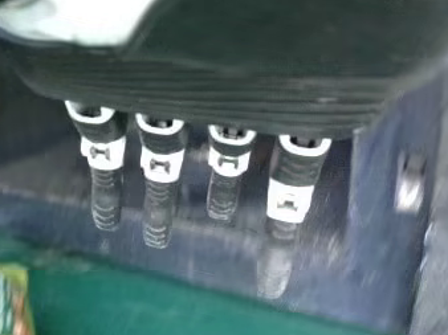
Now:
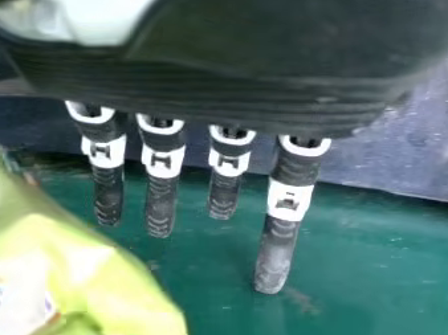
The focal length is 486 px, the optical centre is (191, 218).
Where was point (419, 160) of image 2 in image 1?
[365, 299]
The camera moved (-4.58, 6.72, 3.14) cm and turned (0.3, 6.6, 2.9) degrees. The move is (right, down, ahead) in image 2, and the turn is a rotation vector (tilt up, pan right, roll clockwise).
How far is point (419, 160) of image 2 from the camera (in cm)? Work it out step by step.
Same point in image 1: (365, 299)
Lens distortion: too large to triangulate
Estimated depth ~ 21.6 cm
